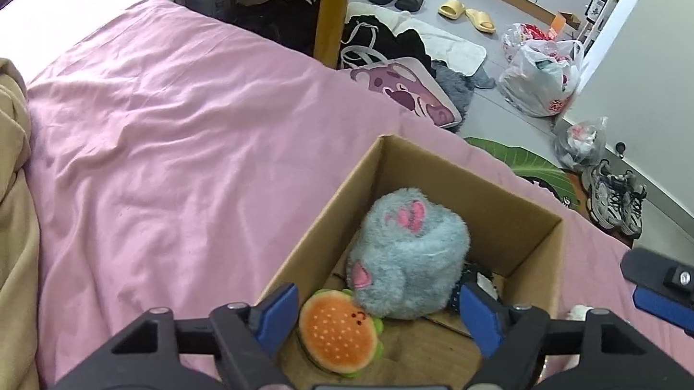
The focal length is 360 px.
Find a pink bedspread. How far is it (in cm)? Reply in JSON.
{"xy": [190, 147], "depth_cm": 32.7}
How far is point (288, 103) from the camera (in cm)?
37.6
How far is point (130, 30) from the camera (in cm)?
41.2
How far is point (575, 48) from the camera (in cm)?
115.6
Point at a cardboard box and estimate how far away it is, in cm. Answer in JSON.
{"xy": [516, 238], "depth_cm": 26.9}
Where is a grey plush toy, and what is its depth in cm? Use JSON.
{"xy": [409, 251], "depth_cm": 23.0}
